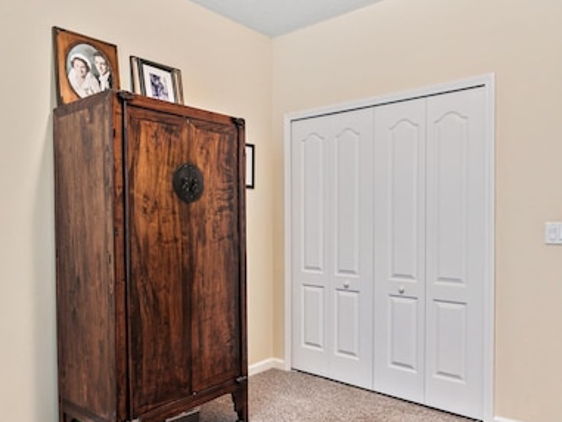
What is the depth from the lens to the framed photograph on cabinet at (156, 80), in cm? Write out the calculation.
Edges: (130, 57), (183, 103)
Physical size parallel to the image plane: about 43.6 cm
Size in the image = sqrt((183 - 130)^2 + (103 - 57)^2) = 70 px
Focal length: about 470 px
Depth = focal length * physical size / size in the image = 470 * 43.6 / 70 = 292.7 cm
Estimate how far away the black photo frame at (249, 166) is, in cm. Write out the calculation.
Edges: (250, 143), (250, 189)
Physical size parallel to the image plane: about 35.0 cm
Size in the image = 189 - 143 = 46 px
Depth = focal length * physical size / size in the image = 470 * 35.0 / 46 = 357.6 cm
